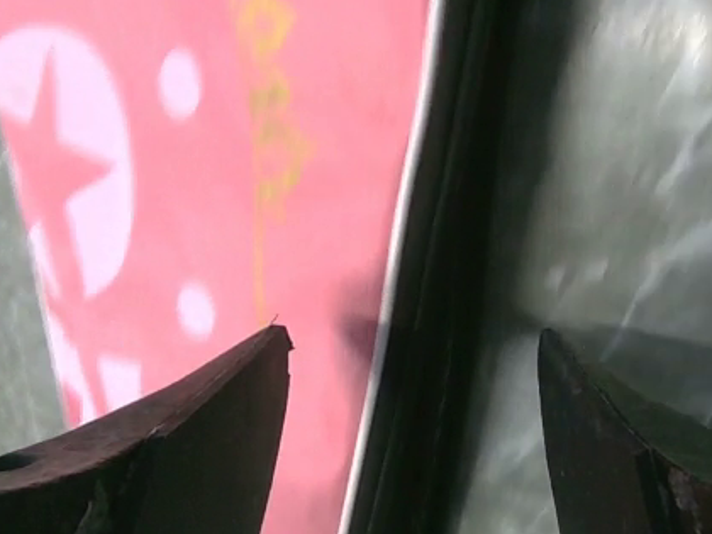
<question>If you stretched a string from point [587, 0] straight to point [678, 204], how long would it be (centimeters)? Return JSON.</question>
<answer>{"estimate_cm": 4.6}</answer>
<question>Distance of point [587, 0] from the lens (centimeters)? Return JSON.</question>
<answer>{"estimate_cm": 13.2}</answer>
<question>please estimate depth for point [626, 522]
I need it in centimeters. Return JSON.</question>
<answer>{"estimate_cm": 7.7}</answer>
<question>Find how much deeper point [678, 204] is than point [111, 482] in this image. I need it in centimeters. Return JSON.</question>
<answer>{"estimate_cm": 5.3}</answer>
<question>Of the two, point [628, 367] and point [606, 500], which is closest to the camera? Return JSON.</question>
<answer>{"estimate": "point [606, 500]"}</answer>
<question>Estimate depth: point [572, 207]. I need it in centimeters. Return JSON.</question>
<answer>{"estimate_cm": 14.5}</answer>
